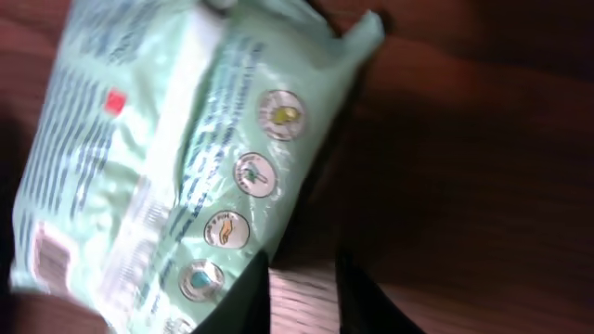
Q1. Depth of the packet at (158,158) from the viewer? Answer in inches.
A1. 3.3 in

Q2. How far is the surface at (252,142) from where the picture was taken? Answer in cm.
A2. 7.9 cm

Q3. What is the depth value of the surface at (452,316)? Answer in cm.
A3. 9.3 cm

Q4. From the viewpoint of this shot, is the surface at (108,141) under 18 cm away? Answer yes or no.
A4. yes

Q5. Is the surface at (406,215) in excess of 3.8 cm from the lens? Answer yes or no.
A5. yes

